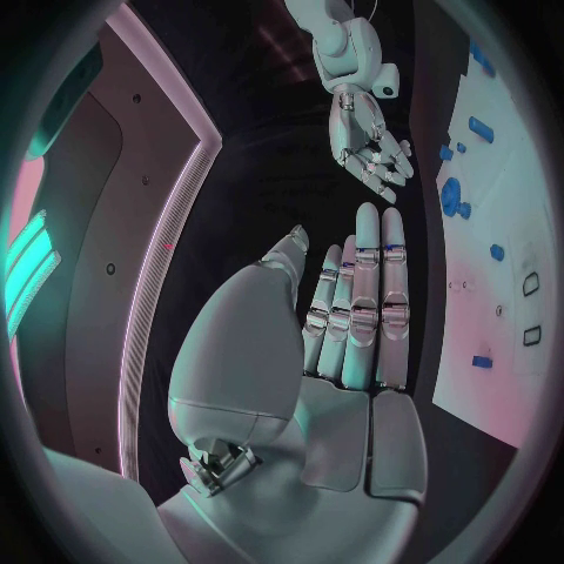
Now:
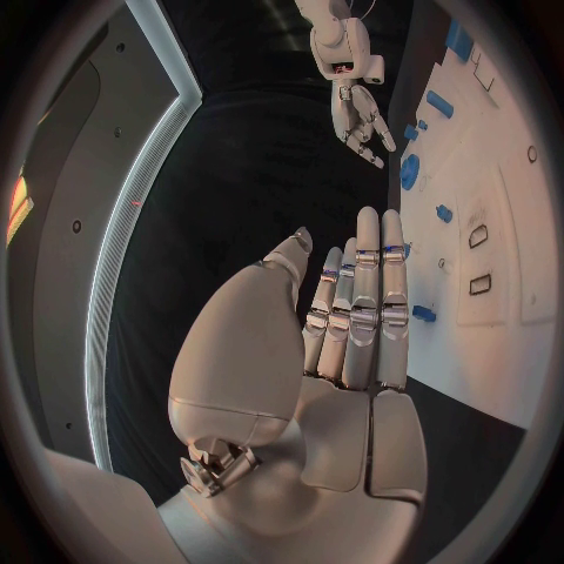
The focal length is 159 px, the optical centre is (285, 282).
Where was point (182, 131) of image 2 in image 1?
[206, 173]
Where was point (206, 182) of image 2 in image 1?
[235, 223]
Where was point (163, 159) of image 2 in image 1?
[190, 202]
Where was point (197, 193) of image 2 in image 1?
[227, 234]
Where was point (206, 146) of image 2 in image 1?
[231, 186]
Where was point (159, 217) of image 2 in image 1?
[190, 259]
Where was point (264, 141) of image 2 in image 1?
[289, 176]
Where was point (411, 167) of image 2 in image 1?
[453, 192]
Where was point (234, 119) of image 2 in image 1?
[256, 157]
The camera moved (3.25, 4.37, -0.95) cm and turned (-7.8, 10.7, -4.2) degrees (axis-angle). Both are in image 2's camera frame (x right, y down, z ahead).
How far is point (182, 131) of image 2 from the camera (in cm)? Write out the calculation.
Match in image 1: (206, 173)
Lens distortion: too large to triangulate
Estimated depth ≈ 100.1 cm
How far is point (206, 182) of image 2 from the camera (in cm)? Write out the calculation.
Match in image 1: (235, 223)
Lens distortion: too large to triangulate
Estimated depth ≈ 81.6 cm
